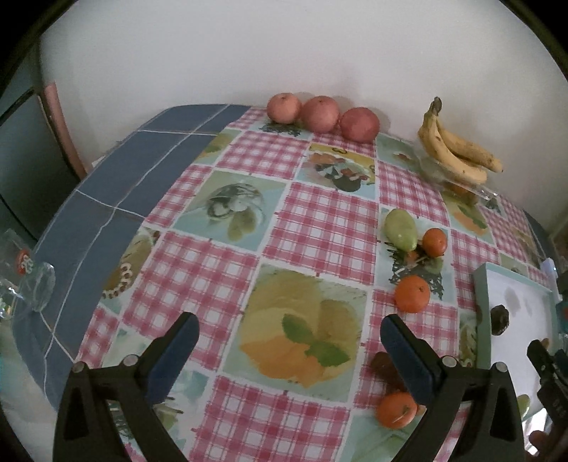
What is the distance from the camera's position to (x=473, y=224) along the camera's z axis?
0.903 ft

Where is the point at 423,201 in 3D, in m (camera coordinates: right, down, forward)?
(0.212, -0.075, 0.288)

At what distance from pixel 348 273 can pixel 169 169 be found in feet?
1.04

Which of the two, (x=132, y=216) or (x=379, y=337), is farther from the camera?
(x=132, y=216)

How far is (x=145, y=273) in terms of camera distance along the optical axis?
21.0 centimetres

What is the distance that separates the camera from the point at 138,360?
0.199ft

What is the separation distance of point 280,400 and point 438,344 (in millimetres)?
177

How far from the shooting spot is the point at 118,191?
281mm

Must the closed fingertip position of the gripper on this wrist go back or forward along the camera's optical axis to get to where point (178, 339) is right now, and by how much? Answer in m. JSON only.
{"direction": "back", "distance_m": 0.050}

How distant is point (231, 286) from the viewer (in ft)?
0.69

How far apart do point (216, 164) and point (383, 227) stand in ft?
0.86

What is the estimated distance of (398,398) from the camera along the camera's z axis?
135 millimetres

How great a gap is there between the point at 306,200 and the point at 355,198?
0.07 metres

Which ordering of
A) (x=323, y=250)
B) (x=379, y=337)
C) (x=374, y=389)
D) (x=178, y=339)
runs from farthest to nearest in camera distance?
(x=323, y=250)
(x=379, y=337)
(x=374, y=389)
(x=178, y=339)

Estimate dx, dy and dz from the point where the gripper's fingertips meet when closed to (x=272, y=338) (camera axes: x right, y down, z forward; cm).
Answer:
(-1.3, 4.6, 5.5)

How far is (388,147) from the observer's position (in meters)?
0.38

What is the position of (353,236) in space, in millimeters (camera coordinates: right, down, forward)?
(78, -15, 252)

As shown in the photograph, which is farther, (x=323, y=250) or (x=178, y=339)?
(x=323, y=250)

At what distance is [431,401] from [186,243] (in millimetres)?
256

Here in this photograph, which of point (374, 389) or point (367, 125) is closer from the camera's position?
point (374, 389)

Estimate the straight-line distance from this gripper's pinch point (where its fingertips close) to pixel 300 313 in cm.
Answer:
7.5

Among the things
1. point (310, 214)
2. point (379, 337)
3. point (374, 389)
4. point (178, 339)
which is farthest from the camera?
point (310, 214)

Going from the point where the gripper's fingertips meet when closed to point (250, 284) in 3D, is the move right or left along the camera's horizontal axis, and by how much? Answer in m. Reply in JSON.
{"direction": "left", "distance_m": 0.037}

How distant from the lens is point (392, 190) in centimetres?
29.6

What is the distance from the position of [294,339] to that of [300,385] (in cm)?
4.3

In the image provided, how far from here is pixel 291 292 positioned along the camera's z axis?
0.21 meters

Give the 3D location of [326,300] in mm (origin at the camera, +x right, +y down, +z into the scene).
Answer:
(38, 50, 208)
